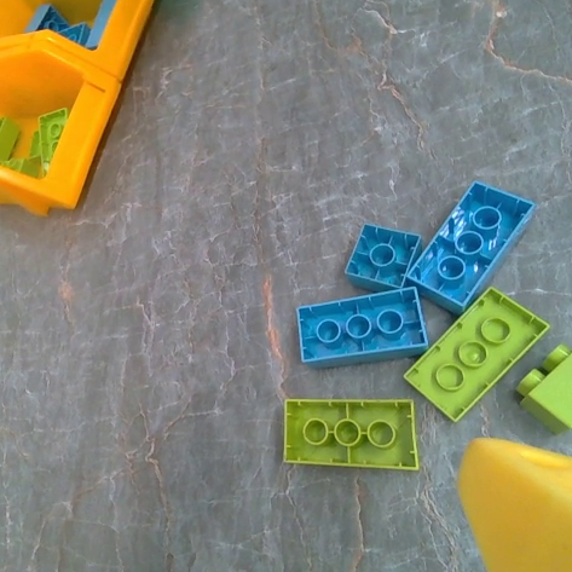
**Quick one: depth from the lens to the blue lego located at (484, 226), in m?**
around 0.241 meters

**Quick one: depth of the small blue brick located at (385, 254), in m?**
around 0.264 meters

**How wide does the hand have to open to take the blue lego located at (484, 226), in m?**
around 0.034 meters

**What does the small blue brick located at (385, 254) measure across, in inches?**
around 1.2 inches

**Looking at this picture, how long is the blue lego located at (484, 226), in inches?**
around 2.6 inches

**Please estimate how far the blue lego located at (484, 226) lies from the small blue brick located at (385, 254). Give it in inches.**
around 2.0 inches

